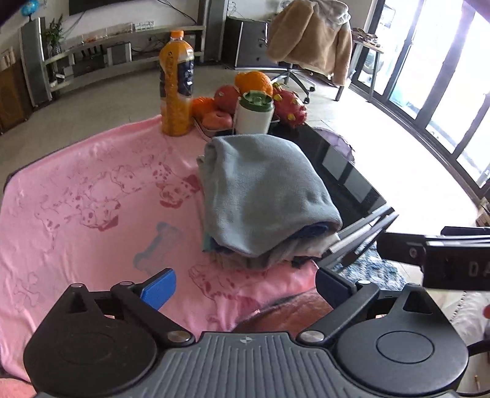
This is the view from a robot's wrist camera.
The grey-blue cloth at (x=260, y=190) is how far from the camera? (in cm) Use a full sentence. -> Seen from the camera, the grey-blue cloth at (x=260, y=190) lies at a depth of 35 cm.
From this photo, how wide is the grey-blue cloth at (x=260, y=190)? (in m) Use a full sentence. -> The true width of the grey-blue cloth at (x=260, y=190) is 0.19 m.
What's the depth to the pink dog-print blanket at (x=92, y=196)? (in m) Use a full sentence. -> The camera sees the pink dog-print blanket at (x=92, y=196) at a depth of 0.43 m.
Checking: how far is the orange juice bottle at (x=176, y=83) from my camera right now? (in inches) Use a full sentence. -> The orange juice bottle at (x=176, y=83) is at a depth of 18 in.
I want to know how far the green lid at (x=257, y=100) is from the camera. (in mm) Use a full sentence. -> The camera sees the green lid at (x=257, y=100) at a depth of 476 mm.
